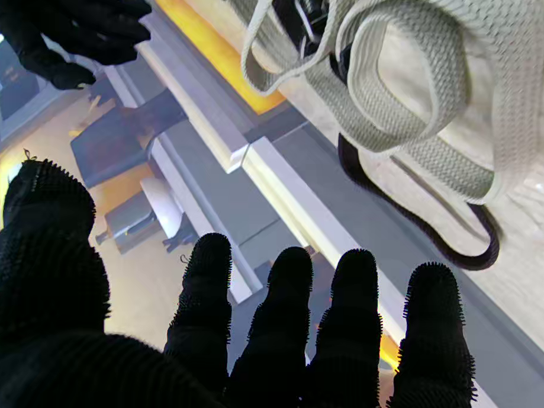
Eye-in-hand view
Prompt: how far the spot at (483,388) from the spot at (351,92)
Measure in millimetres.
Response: The spot at (351,92) lies at a distance from the spot at (483,388) of about 372 millimetres.

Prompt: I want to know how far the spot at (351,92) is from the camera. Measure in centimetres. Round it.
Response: Looking through the camera, the spot at (351,92) is about 30 centimetres away.

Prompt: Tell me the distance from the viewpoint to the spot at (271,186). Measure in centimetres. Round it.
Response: In camera coordinates, the spot at (271,186) has a depth of 57 centimetres.

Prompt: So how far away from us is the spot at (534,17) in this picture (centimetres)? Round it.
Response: From the lens, the spot at (534,17) is about 16 centimetres away.

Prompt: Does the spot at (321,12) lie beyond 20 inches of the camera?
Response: no

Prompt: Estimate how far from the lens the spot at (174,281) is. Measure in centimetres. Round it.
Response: The spot at (174,281) sits 51 centimetres from the camera.

